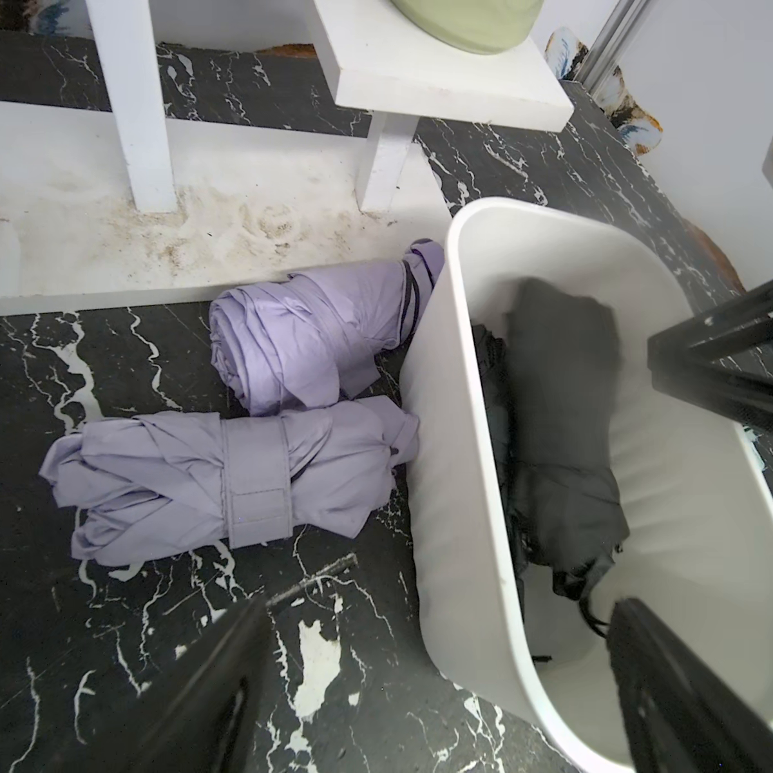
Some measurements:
(1) If the robot kept only the left half of the image, would the white stand at (143, 130) still be visible? Format: JSON
Solution: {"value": "yes"}
(2) Where would the white stand at (143, 130) land, top or bottom, once the image is given a quarter-turn clockwise? Format: JSON
Solution: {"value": "top"}
